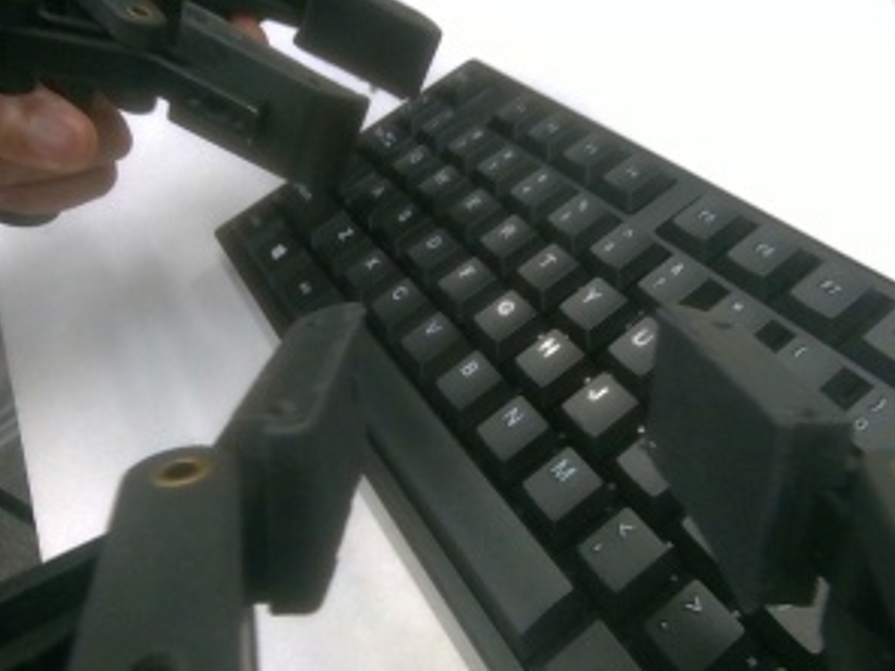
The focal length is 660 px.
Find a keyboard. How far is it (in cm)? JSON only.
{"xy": [515, 234], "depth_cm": 19.8}
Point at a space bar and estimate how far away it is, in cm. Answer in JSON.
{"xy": [518, 584], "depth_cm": 13.6}
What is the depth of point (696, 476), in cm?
8.6
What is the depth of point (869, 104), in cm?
22.3
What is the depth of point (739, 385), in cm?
7.5
